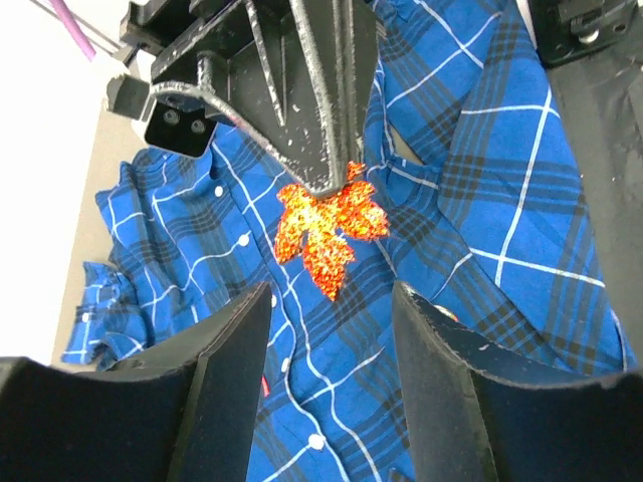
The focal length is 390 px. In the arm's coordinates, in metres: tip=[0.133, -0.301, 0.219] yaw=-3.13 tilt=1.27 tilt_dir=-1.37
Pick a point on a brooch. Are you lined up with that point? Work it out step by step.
Brooch: at (327, 231)
Where the gripper would land if lowered vertically: (329, 292)
Offset right in the picture ~ 0.011 m
Offset up in the picture ~ 0.016 m
Picture right, in the arm's axes = (cos(yaw), sin(yaw)) = (cos(-3.13), sin(-3.13)) = (-1.000, -0.012)
Picture up, in the arm's axes = (-sin(yaw), cos(yaw)) = (0.012, -1.000)
Move = offset right * picture right + offset up * picture up = 0.011 * (-1.000, -0.012) + 0.016 * (0.012, -1.000) = (-0.011, -0.016) m
New position = tip + move = (0.133, -0.301) + (-0.011, -0.016) = (0.122, -0.317) m
Length of the move = sqrt((-0.011)**2 + (-0.016)**2) = 0.019 m
Lined up (within 0.02 m)? 0.019 < 0.02, so yes
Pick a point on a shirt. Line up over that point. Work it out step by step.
Shirt: at (482, 201)
Where the gripper would land if lowered vertically: (329, 292)
Offset right in the picture ~ 0.031 m
Offset up in the picture ~ 0.106 m
Picture right, in the arm's axes = (cos(yaw), sin(yaw)) = (cos(-3.13), sin(-3.13)) = (-1.000, -0.012)
Picture up, in the arm's axes = (-sin(yaw), cos(yaw)) = (0.012, -1.000)
Move = offset right * picture right + offset up * picture up = 0.031 * (-1.000, -0.012) + 0.106 * (0.012, -1.000) = (-0.030, -0.106) m
New position = tip + move = (0.133, -0.301) + (-0.030, -0.106) = (0.103, -0.407) m
Length of the move = sqrt((-0.030)**2 + (-0.106)**2) = 0.110 m
Lined up already (within 0.02 m)? 0.110 >= 0.02, so no
